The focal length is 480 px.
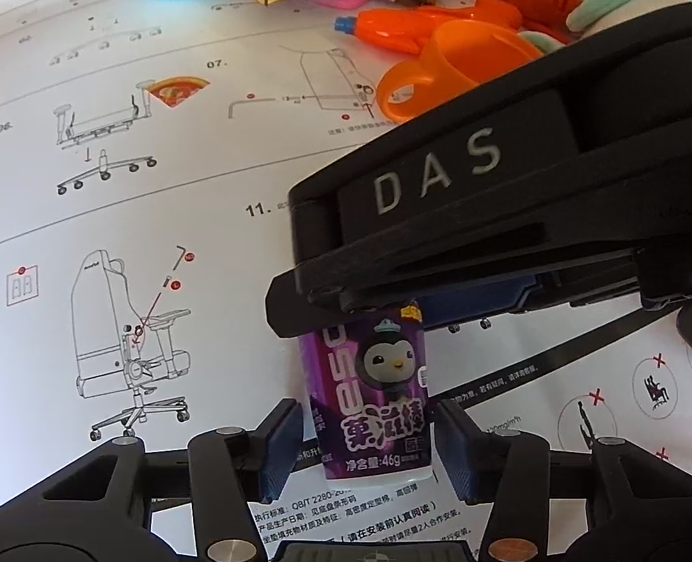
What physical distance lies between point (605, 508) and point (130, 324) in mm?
171

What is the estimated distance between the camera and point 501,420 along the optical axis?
175 mm

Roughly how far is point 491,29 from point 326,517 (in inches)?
9.41

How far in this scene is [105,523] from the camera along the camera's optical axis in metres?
0.063

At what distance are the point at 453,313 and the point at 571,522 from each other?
9.8 centimetres

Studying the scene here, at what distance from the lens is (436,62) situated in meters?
0.196

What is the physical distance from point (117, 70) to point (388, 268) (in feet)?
0.828

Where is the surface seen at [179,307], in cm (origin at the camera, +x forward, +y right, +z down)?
(18.2, -6.6, 1.0)

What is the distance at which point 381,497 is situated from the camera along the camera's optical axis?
15.8 cm

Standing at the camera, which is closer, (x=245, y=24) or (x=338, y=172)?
(x=338, y=172)

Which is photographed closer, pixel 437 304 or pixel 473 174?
pixel 473 174

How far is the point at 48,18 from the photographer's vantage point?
0.879 ft

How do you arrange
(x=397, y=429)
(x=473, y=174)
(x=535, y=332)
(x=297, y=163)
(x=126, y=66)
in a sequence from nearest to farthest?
(x=473, y=174) → (x=397, y=429) → (x=535, y=332) → (x=297, y=163) → (x=126, y=66)

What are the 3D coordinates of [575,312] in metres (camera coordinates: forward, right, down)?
(0.201, 0.104, 0.014)

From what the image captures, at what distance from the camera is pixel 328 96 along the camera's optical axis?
244 millimetres

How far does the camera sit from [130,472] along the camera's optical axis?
0.268 ft

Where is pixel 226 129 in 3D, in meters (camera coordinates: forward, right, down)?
(0.226, -0.060, -0.076)

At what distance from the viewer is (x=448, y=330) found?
0.190m

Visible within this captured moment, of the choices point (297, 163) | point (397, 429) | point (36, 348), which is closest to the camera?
point (397, 429)

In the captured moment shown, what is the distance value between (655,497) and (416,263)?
62mm

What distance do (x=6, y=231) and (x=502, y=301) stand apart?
21.8cm

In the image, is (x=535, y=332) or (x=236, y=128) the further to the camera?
(x=236, y=128)

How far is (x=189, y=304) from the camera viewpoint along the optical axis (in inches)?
7.20
